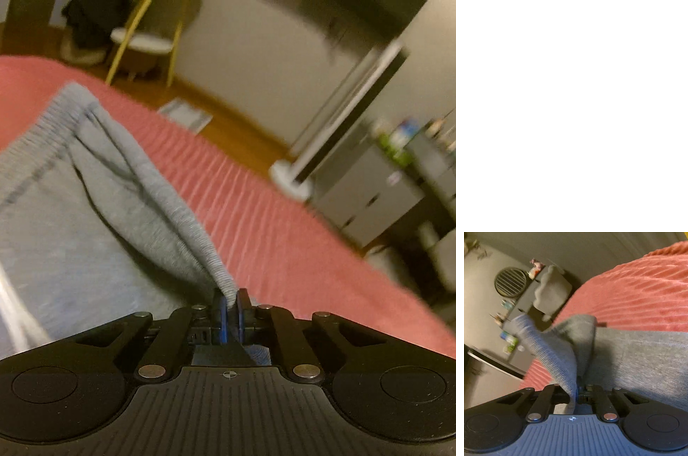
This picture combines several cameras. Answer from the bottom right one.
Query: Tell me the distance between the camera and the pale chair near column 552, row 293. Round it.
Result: 4 feet.
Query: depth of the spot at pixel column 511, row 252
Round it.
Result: 4 feet.
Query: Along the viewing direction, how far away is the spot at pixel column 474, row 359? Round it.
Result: 4 feet.
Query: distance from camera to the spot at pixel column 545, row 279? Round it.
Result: 3 feet.
